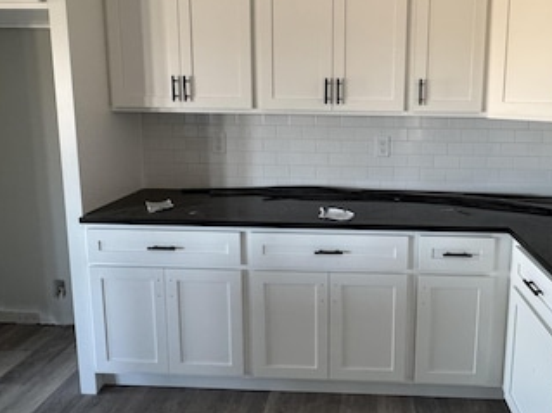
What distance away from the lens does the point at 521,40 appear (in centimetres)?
197

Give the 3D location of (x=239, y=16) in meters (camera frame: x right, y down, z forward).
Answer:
(-0.18, -1.05, 2.41)

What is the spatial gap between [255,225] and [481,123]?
4.85 feet

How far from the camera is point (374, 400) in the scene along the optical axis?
2428 millimetres

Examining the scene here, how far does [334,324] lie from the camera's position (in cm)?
235

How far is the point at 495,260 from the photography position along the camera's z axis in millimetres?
2090

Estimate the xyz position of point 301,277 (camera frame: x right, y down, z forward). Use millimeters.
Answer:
(156, 347, 2335)

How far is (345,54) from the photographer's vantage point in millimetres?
2347

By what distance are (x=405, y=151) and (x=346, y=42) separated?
771 millimetres

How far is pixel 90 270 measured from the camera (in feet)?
8.40

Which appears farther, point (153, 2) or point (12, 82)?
point (12, 82)

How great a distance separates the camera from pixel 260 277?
7.82 ft

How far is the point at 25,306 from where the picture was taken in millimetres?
3468

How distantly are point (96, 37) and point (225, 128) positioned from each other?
0.86 m

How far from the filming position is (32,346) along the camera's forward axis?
322cm

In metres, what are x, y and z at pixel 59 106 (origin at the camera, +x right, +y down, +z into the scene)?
(-1.03, -0.51, 2.37)

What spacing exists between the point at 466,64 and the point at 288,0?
103 centimetres

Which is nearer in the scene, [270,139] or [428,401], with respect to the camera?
[428,401]

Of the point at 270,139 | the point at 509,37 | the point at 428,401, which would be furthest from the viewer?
the point at 270,139

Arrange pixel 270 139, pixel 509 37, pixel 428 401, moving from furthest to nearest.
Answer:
pixel 270 139 → pixel 428 401 → pixel 509 37

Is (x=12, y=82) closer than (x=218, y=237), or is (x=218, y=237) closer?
(x=218, y=237)

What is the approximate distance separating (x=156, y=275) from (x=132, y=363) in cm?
52

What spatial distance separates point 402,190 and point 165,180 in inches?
60.4
